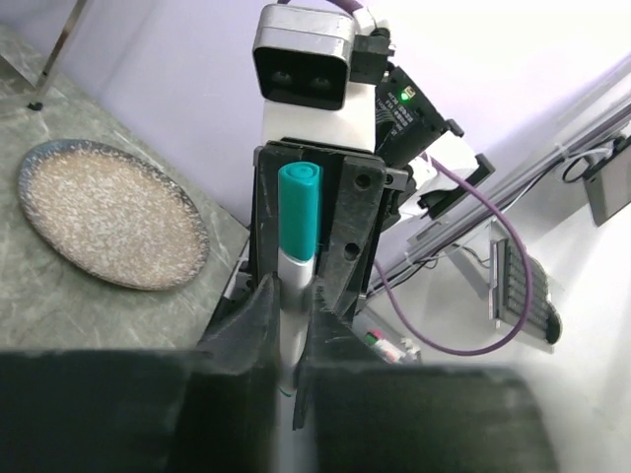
Prompt: What's the depth of the small teal pen cap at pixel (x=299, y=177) in this frame?
Response: 4.4 in

